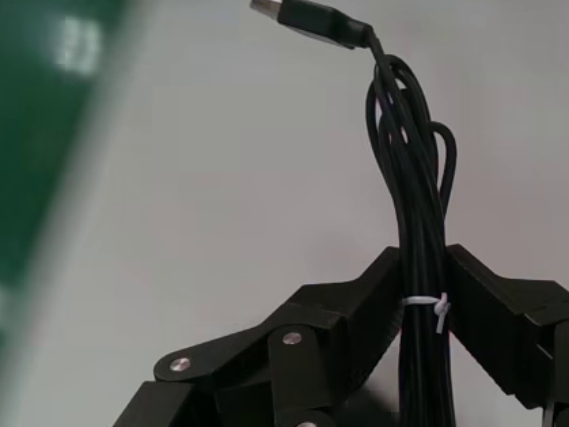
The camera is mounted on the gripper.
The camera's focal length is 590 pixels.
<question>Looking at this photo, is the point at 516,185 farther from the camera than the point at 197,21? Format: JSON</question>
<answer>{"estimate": false}</answer>
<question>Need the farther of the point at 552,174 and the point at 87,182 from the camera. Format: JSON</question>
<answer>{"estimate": "point at 87,182"}</answer>
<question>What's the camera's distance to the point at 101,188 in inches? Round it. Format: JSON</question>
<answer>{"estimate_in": 14}</answer>
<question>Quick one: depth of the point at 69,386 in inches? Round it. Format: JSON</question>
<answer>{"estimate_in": 13}</answer>
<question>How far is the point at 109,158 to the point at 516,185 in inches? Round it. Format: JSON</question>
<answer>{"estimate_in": 9}</answer>
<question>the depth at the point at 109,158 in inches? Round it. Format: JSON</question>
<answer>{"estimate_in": 14}</answer>
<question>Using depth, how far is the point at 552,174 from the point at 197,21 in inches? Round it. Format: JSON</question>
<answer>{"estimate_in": 8}</answer>
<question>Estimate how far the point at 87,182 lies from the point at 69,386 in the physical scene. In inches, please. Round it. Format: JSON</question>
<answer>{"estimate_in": 4}</answer>
